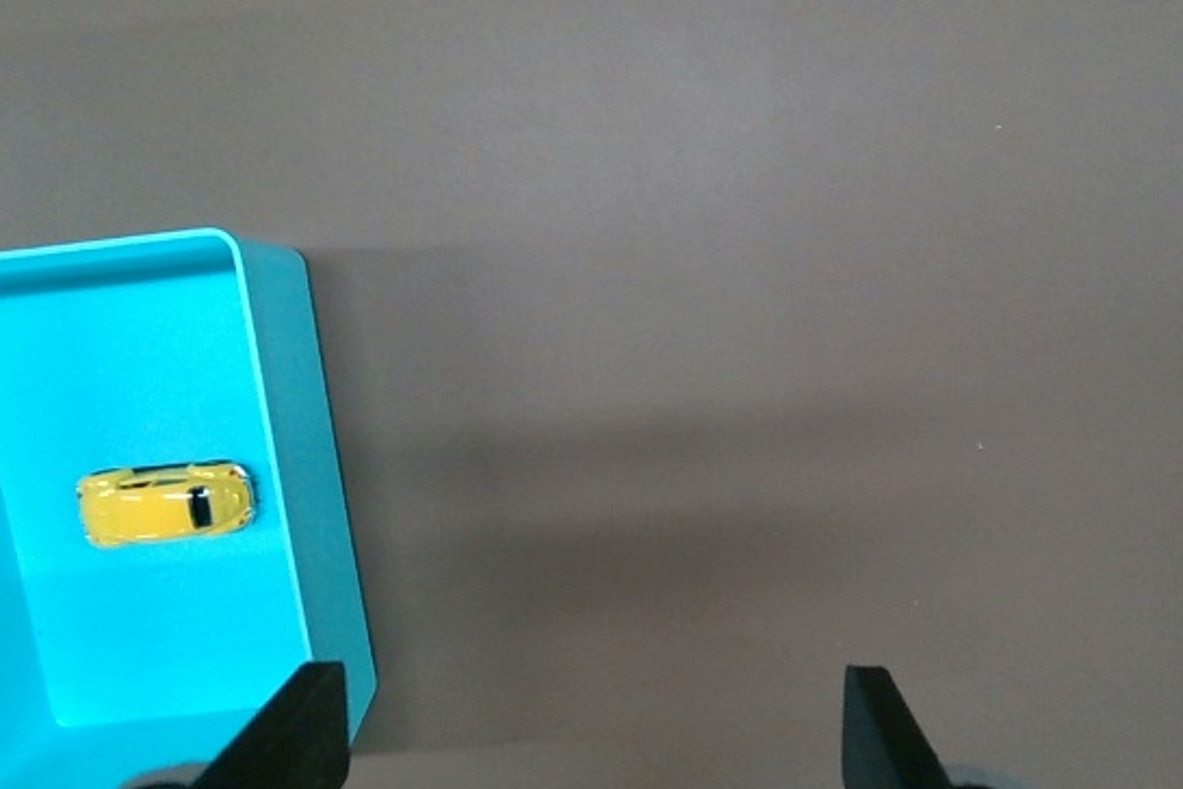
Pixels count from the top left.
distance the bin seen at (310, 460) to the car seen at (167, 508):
10.7cm
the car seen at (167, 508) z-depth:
49.2cm
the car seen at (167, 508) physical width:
4.5cm
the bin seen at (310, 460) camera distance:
46.3cm
